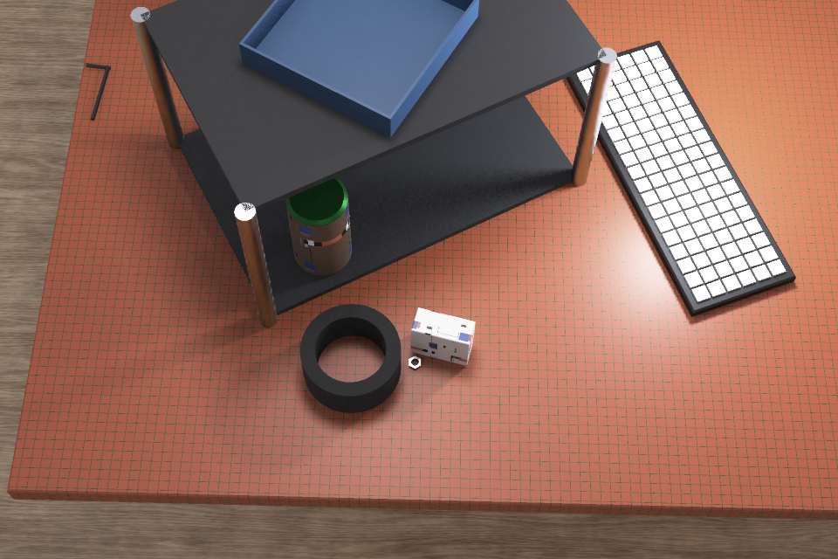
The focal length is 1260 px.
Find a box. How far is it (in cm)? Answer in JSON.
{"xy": [442, 336], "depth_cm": 133.8}
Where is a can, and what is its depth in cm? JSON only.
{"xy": [320, 228], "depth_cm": 132.4}
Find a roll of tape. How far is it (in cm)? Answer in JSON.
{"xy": [340, 327], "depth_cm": 137.6}
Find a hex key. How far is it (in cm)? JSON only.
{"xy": [102, 86], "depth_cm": 154.6}
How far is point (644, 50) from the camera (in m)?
1.569
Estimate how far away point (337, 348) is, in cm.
139.2
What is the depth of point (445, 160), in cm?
149.7
